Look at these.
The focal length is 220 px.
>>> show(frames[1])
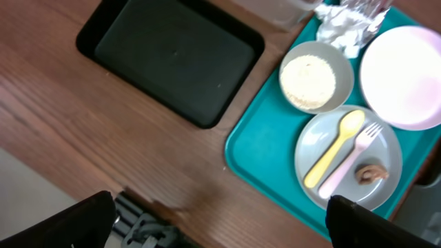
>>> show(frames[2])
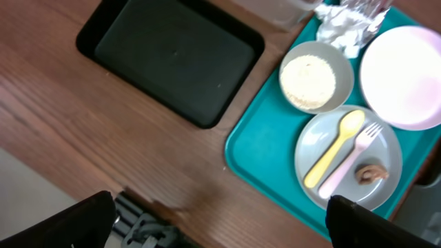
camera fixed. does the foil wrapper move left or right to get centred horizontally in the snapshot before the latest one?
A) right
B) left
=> B
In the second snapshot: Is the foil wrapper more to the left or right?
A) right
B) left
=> A
